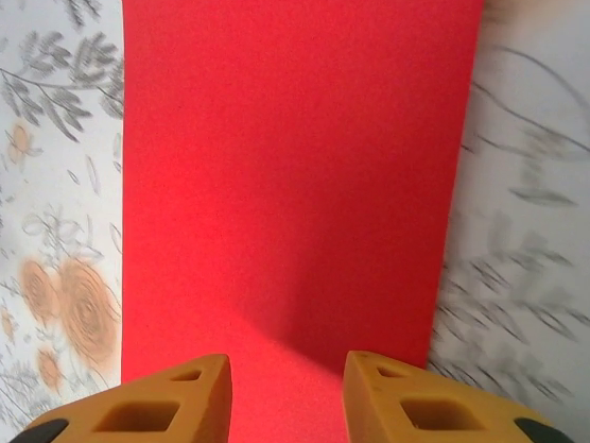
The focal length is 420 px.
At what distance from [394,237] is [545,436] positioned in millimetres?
40

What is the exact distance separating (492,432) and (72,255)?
0.509 feet

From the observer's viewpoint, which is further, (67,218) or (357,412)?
(67,218)

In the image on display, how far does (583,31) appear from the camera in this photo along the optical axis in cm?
6.1

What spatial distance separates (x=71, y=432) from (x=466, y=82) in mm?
84

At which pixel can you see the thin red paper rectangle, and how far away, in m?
[297,159], 0.094 m

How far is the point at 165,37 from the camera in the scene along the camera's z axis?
0.368 feet

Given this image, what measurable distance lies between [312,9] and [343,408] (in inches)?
3.51

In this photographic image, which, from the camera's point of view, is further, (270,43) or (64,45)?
(64,45)

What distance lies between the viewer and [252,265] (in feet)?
0.35

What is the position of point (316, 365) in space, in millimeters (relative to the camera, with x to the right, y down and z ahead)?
(5, 35, 101)

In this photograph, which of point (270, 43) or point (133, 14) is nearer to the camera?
point (270, 43)

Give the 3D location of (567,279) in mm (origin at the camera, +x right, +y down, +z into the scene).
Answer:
(44, 9, 68)

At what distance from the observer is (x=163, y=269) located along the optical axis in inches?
5.06

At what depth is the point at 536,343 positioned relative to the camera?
7.2cm

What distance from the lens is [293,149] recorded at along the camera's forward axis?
0.10 metres

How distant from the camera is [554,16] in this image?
6.3cm

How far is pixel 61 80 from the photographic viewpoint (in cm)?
14.6
